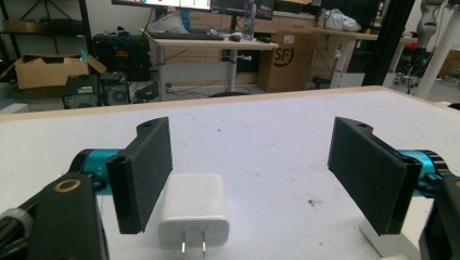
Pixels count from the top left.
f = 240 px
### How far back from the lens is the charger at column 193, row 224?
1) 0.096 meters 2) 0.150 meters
2

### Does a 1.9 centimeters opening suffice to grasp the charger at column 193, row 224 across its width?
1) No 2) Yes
1

